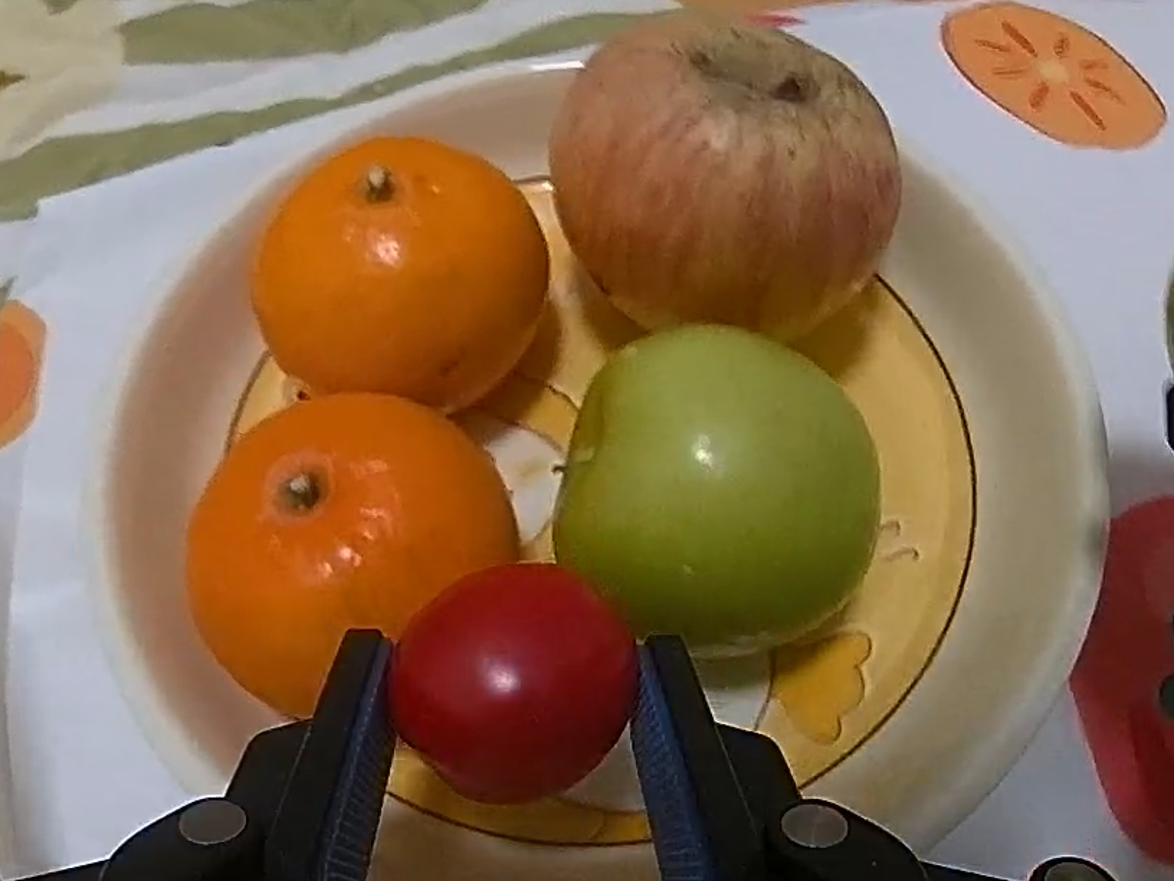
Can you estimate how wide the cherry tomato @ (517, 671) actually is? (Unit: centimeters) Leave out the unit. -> 3.0
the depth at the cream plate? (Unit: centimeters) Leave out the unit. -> 14.3
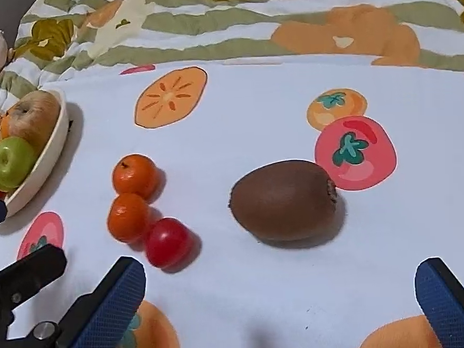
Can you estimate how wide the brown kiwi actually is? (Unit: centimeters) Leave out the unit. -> 6.5
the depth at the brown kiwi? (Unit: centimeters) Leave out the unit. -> 18.2
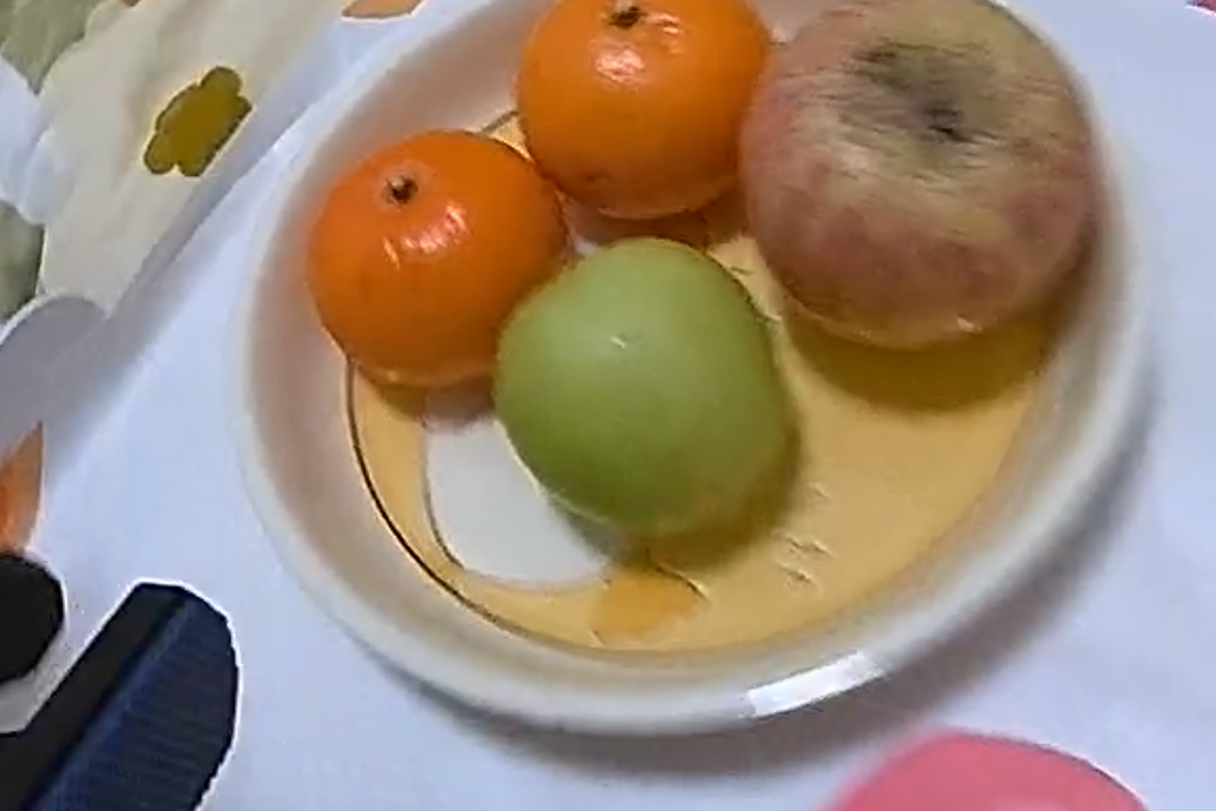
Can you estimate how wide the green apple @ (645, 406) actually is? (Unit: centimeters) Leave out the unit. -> 5.2
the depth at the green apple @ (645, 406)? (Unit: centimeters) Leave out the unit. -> 22.9
